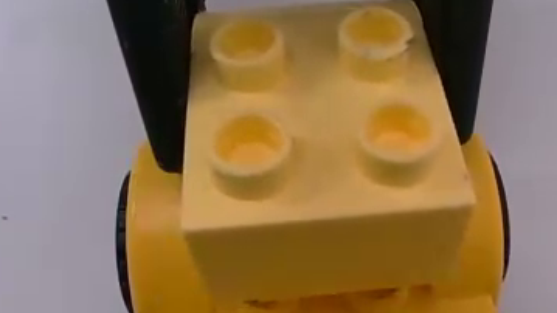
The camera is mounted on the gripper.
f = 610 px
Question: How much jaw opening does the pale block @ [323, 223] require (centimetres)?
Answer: approx. 3.3 centimetres

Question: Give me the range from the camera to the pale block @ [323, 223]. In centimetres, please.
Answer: approx. 6.9 centimetres

